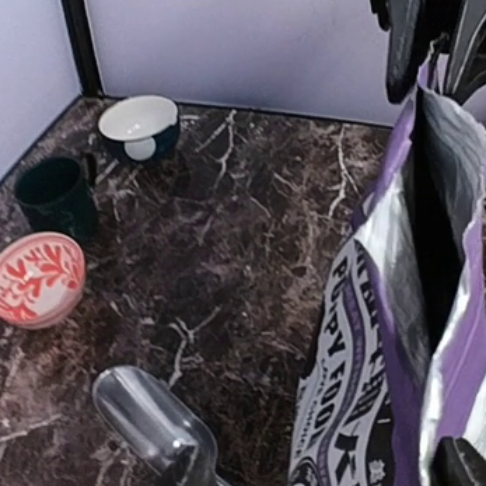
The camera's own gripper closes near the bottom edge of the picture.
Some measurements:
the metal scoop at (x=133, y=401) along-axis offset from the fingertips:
8 inches
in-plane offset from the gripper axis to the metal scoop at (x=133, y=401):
6 inches to the left; 8 inches down
